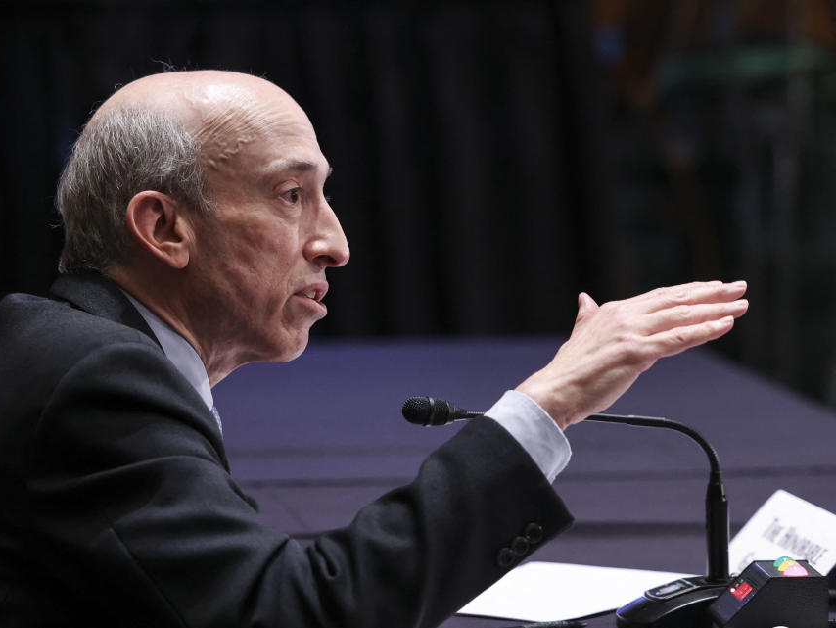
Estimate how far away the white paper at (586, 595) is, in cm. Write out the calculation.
Edge pixels: (457, 614), (688, 574)
True span ≈ 20.8 cm
Apparent span = sqrt((688 - 457)^2 + (614 - 574)^2) = 234 px
Focal length ≈ 5610 px
Distance from the camera = focal length * true span / apparent span = 5610 * 20.8 / 234 = 498.7 cm
